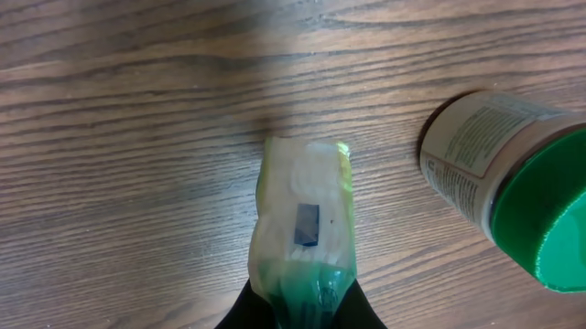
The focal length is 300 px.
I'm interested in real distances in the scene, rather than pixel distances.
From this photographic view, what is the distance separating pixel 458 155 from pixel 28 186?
21.7 centimetres

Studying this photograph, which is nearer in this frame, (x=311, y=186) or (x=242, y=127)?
(x=311, y=186)

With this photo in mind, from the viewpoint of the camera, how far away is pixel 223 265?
7.74 inches

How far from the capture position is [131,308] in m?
0.20

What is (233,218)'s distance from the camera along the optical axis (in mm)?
181

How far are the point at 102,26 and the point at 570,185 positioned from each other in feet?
0.62

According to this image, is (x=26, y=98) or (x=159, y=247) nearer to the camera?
(x=26, y=98)

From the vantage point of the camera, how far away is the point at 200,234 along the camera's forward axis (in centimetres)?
18.2

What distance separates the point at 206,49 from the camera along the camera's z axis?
136mm

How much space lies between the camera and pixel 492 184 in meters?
0.12

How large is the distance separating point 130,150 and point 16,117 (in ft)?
0.16

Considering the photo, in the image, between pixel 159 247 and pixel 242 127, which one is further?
pixel 159 247

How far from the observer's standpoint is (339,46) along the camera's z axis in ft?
0.47

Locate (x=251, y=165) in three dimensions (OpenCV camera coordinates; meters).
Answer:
(-0.024, 0.000, 0.166)

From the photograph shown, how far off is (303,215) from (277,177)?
1.4 centimetres

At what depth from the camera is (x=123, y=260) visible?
182mm

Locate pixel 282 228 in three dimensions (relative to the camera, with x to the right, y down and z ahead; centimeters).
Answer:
(-0.3, 1.6, 7.3)

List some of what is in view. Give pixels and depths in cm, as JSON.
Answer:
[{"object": "small white-and-green packet", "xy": [302, 206], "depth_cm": 7.7}, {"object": "green-lidded jar", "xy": [513, 206], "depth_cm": 11.5}]
